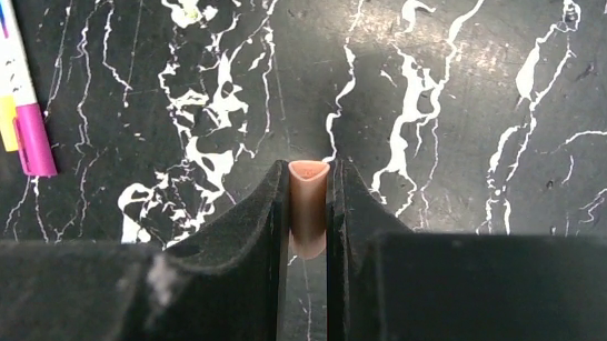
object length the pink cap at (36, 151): 40 mm
